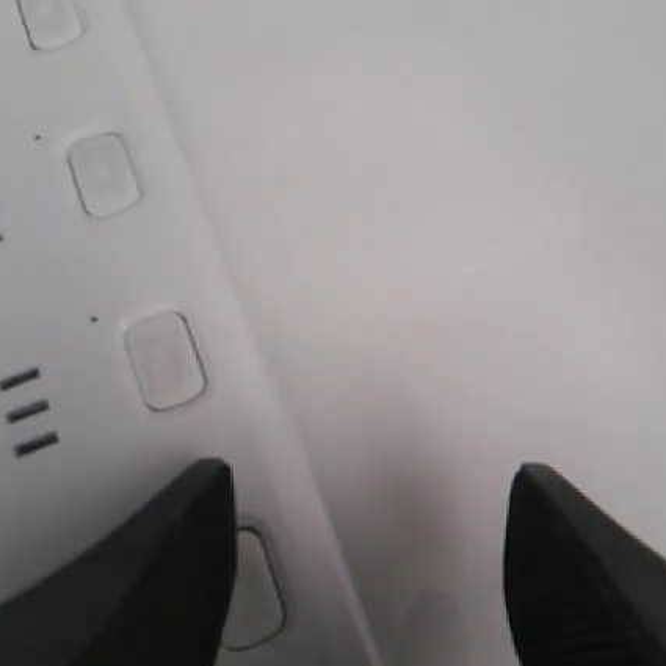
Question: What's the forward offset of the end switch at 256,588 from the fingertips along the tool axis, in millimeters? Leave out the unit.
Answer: 9

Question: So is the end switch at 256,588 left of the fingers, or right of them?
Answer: left

